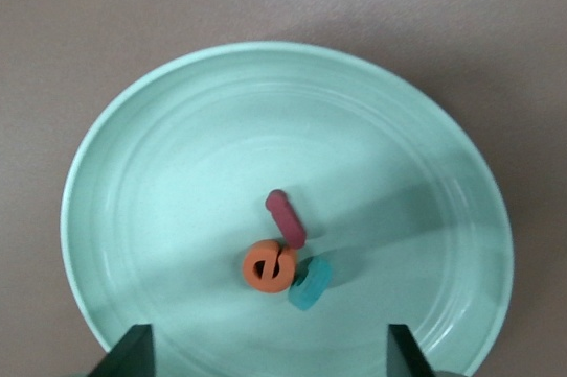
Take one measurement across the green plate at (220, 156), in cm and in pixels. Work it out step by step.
Real size ≈ 19.0 cm
Opposite edges: (61, 234), (511, 234)
Size in pixels = 511 - 61 = 450 px
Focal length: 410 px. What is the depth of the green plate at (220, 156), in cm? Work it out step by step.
Depth = focal length × real size / size in pixels = 410 × 19.0 / 450 = 17.3 cm
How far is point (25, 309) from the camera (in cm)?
23.3
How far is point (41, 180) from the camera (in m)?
0.20
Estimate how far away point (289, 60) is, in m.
0.15
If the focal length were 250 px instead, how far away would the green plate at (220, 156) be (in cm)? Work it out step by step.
Depth = focal length × real size / size in pixels = 250 × 19.0 / 450 = 10.6 cm
